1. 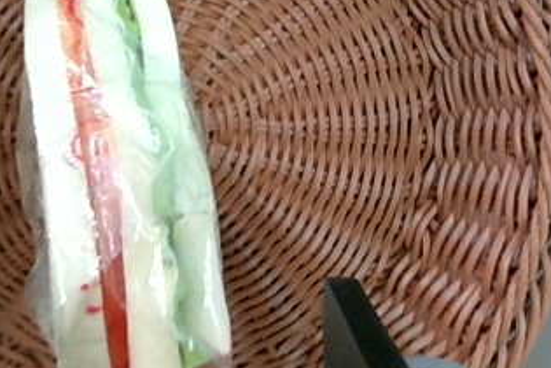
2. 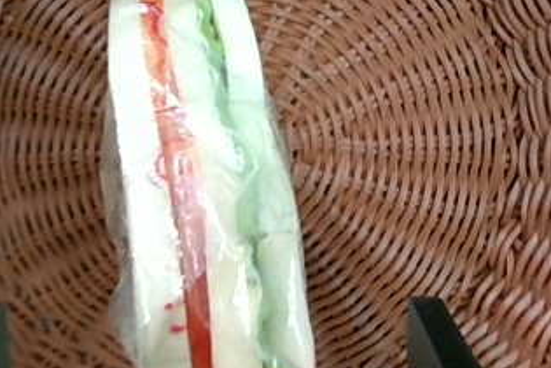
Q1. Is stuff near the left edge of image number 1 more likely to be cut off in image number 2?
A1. No.

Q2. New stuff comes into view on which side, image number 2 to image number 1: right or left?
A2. Right.

